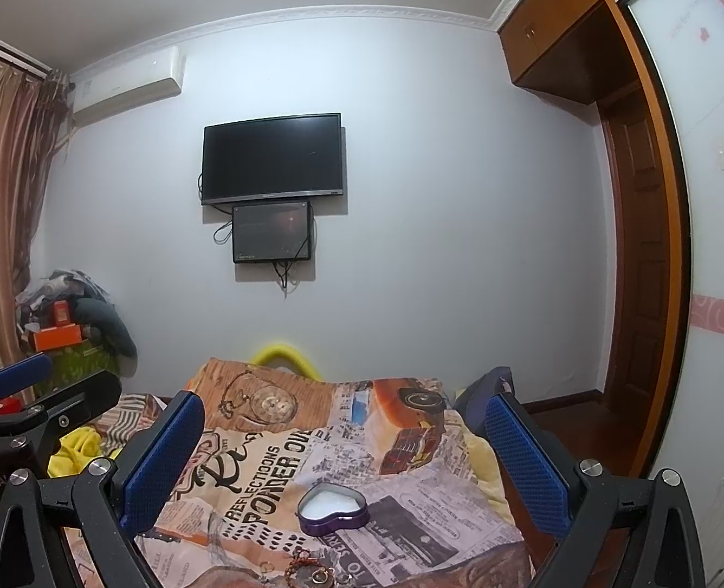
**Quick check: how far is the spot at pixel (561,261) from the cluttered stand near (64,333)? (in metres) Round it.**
distance from the spot at pixel (561,261) to the cluttered stand near (64,333) is roughly 2.7 m

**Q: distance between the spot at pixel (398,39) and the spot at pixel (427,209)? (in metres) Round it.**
The distance separating the spot at pixel (398,39) and the spot at pixel (427,209) is roughly 1.1 m.

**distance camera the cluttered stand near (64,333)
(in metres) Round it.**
The cluttered stand near (64,333) lies at roughly 1.1 m from the camera.

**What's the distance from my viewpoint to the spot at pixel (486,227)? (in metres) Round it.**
The z-distance from the camera to the spot at pixel (486,227) is 1.7 m.

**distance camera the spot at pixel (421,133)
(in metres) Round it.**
The distance between the lens and the spot at pixel (421,133) is 1.6 m.

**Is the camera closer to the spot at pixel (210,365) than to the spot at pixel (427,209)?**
Yes.

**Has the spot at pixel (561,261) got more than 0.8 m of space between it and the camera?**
Yes.

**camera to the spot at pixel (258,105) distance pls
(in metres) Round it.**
The camera's distance to the spot at pixel (258,105) comes out to 1.5 m.

